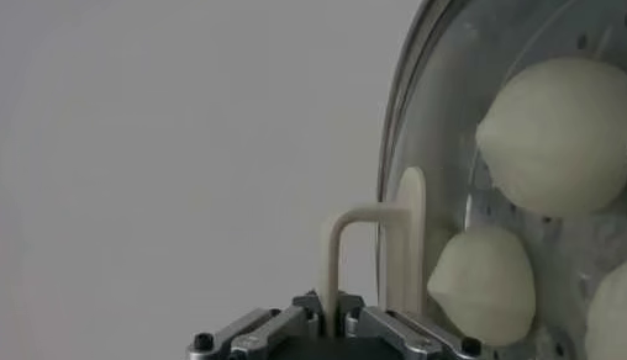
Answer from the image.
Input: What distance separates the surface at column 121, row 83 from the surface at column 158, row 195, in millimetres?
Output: 146 millimetres
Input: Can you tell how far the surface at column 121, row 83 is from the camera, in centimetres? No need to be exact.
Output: 50 centimetres
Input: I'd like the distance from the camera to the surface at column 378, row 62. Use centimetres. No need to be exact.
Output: 52 centimetres
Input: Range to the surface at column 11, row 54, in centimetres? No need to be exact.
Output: 50 centimetres
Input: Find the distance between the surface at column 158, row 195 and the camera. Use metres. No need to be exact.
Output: 0.50 metres
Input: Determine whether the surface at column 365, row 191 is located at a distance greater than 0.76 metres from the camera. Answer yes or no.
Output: no
